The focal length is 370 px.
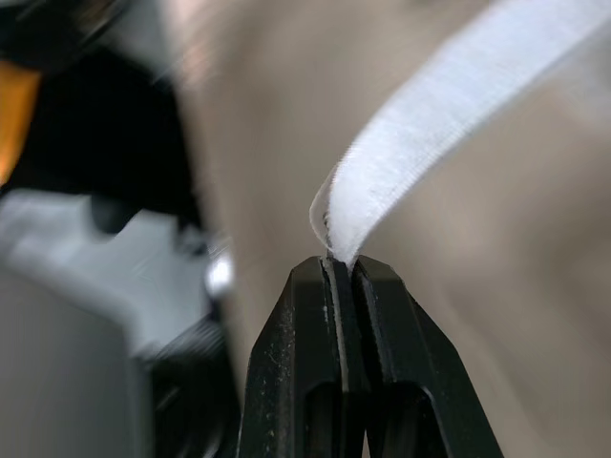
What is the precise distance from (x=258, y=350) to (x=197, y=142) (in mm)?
192

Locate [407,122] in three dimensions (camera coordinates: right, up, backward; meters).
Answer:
(0.020, 0.021, -0.074)

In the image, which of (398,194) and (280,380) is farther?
(398,194)

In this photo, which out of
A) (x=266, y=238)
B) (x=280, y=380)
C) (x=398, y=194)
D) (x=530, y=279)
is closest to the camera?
(x=280, y=380)

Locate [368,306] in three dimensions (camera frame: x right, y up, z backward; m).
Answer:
(0.011, -0.013, -0.067)

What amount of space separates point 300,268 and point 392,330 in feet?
0.079

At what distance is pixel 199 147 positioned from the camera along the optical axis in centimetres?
22.8

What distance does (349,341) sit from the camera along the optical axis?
0.063 metres

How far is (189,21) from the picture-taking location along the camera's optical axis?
27.3 cm

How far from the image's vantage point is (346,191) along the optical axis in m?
0.079

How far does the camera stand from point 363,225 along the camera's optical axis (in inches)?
3.12

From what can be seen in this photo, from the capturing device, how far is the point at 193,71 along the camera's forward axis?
254 millimetres

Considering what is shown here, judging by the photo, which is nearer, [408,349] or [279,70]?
[408,349]

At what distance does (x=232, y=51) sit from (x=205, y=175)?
0.080m

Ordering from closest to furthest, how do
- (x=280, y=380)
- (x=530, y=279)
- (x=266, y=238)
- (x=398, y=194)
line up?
1. (x=280, y=380)
2. (x=398, y=194)
3. (x=530, y=279)
4. (x=266, y=238)

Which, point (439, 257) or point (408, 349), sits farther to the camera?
point (439, 257)

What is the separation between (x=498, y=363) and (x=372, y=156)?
0.231ft

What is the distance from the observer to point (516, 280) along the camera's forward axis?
0.105 m

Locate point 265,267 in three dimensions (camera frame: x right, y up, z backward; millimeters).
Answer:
(-18, -16, -168)

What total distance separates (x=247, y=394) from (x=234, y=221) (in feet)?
0.453

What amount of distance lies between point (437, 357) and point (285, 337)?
2.5 centimetres

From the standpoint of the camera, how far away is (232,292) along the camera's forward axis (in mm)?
180

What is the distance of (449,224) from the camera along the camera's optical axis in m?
0.120
